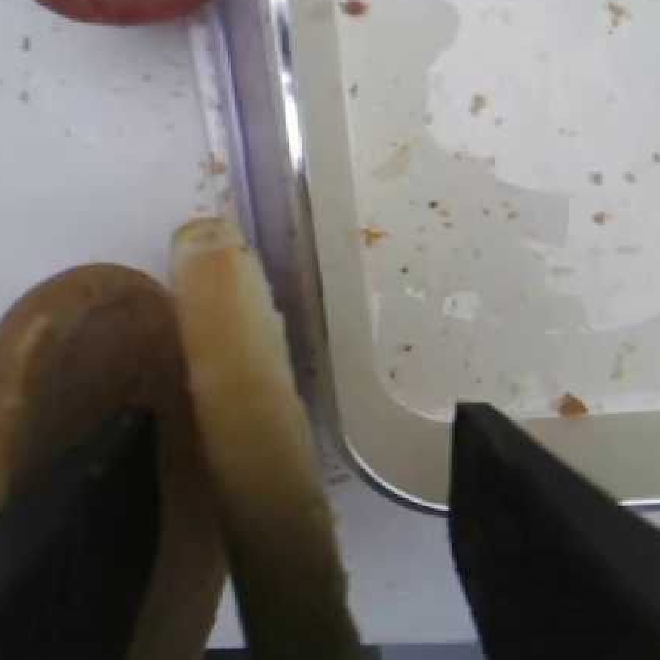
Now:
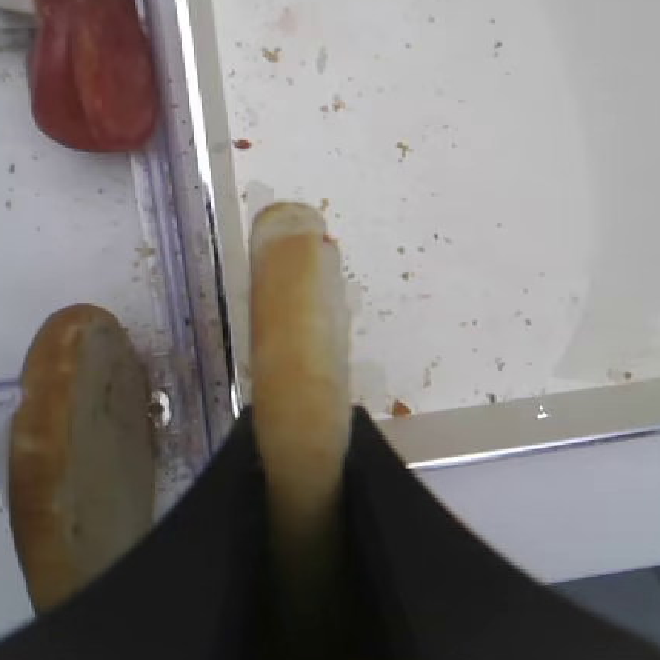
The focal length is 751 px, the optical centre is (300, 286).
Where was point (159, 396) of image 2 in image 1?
hidden
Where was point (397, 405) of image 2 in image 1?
[568, 400]
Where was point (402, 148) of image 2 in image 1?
[614, 11]
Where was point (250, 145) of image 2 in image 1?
[364, 8]
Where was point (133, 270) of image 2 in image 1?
[196, 194]
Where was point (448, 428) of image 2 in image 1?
[642, 446]
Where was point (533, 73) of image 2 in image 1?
out of view
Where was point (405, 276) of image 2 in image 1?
[599, 218]
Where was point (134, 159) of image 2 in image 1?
[194, 31]
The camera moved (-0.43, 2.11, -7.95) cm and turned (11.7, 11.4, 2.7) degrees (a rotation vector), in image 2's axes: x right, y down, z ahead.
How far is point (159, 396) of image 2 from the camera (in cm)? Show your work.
Same point in image 1: hidden, so can't triangulate
Depth by eye: about 25.1 cm
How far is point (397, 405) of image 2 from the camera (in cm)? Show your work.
Same point in image 1: (568, 400)
Lens distortion: small
Corrected for the turn = (568, 400) rotated by (-11.7, -11.4, -2.7) degrees = (426, 545)
Shift in y = 545 - 405 = 140 px
Pixels from centre = 545 - 286 = 259 px
Depth = (focal length * move down - pixels from centre * move ahead) / shift = (751 * 2.11 - 259 * (-7.95)) / 140 = (1584.61 - (-2059.05)) / 140 = 3643.66 / 140 = 26.0 cm
